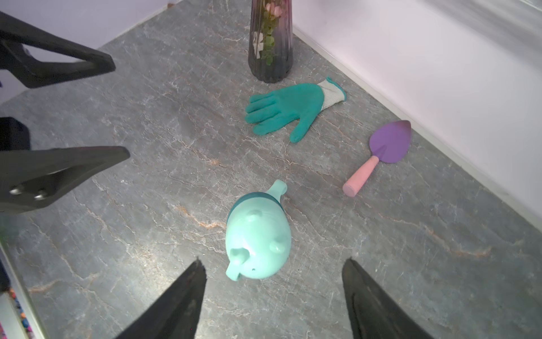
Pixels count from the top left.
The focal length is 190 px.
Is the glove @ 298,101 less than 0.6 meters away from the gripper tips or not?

yep

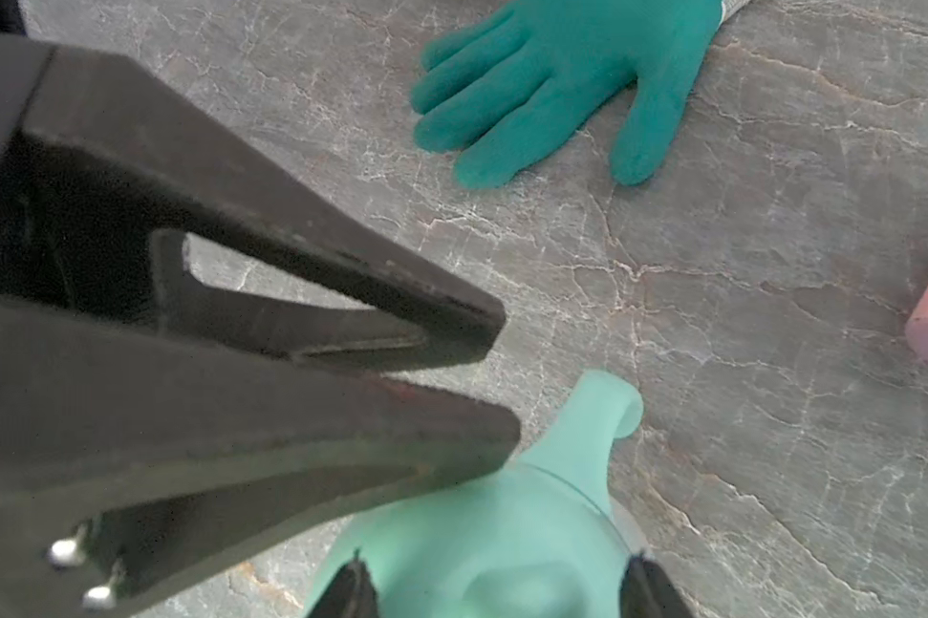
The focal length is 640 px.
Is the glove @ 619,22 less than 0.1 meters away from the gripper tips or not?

nope

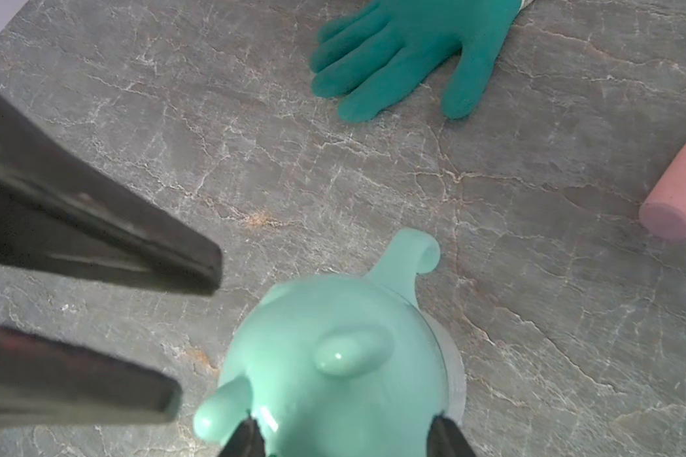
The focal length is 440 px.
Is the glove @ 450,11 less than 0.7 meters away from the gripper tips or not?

yep

